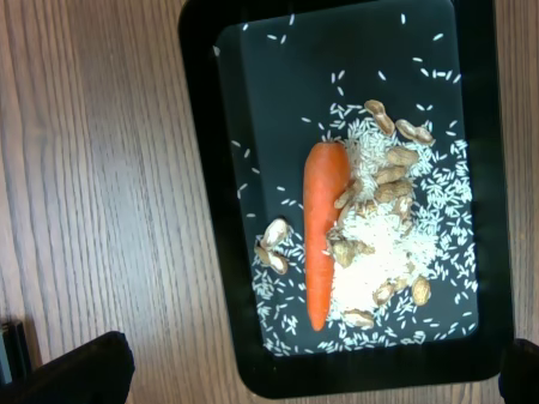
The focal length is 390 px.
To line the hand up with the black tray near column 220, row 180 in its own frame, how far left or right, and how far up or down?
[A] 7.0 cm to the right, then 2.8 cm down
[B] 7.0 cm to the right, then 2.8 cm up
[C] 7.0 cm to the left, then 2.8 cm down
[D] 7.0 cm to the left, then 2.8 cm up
C
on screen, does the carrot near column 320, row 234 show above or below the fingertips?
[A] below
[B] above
B
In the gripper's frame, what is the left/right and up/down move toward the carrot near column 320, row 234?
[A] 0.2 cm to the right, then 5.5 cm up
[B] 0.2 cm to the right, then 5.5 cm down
B
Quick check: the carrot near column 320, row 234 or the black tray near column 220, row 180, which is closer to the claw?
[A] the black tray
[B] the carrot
B
